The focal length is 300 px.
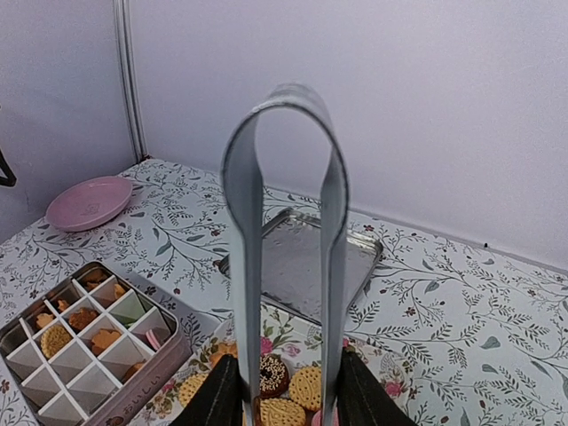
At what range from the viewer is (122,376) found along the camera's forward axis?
0.249m

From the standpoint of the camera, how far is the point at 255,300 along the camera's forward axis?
0.235 ft

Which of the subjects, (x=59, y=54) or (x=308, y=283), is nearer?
(x=308, y=283)

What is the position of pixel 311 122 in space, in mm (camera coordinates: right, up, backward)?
(49, 159, -531)

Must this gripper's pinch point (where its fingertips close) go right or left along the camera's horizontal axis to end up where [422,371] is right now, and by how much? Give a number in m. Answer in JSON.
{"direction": "right", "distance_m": 0.149}

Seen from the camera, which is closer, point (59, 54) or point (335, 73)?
point (335, 73)

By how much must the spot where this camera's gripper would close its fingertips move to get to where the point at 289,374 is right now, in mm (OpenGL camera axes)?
(4, -113, -183)

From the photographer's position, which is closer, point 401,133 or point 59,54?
point 401,133

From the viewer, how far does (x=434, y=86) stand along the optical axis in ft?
1.313

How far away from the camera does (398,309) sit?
35.1 cm

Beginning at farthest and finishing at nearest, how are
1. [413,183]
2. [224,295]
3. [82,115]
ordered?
[82,115] > [413,183] > [224,295]

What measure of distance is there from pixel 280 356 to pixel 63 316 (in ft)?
0.826

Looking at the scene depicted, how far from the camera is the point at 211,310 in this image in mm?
353

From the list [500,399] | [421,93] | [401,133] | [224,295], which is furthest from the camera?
[401,133]

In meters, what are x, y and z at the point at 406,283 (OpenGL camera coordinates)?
(0.168, -0.101, -0.388)

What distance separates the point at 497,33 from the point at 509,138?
0.164 m

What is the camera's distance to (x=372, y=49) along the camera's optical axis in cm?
41.9

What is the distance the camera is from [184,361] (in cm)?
27.6

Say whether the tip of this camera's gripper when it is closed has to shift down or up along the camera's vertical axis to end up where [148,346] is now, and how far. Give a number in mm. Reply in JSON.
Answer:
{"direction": "down", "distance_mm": 87}

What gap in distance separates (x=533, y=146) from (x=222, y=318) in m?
0.520

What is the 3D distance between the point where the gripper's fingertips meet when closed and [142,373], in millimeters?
203

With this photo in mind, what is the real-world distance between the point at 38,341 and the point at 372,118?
0.566 metres

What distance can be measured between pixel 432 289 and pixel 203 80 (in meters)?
0.589

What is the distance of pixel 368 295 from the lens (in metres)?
0.372

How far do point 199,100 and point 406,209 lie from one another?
489 millimetres

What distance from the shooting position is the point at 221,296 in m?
0.373

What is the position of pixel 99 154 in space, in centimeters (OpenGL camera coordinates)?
(-49.0, 14.8, -69.0)
